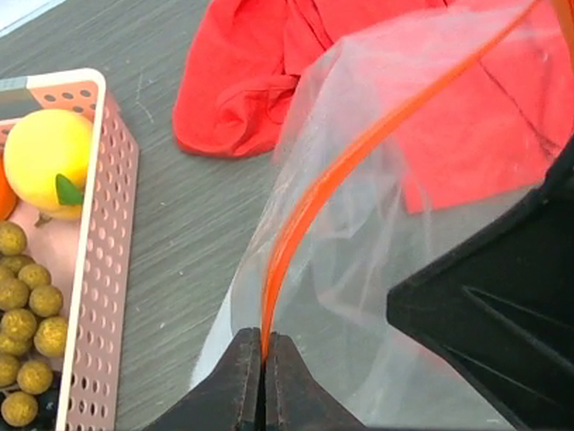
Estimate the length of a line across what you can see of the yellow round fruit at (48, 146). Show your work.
Real size ≈ 7.2 cm
Edges: (38, 208), (55, 109)
Size in the image = √((55 - 38)² + (208 - 109)²) = 100 px
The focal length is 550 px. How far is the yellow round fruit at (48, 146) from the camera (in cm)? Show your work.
Distance = focal length × real size / size in the image = 550 × 7.2 / 100 = 39.6 cm
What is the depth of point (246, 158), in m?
0.442
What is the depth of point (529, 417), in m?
0.140
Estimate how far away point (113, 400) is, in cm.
38.9
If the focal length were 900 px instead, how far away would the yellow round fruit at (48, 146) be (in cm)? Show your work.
Distance = focal length × real size / size in the image = 900 × 7.2 / 100 = 64.8 cm
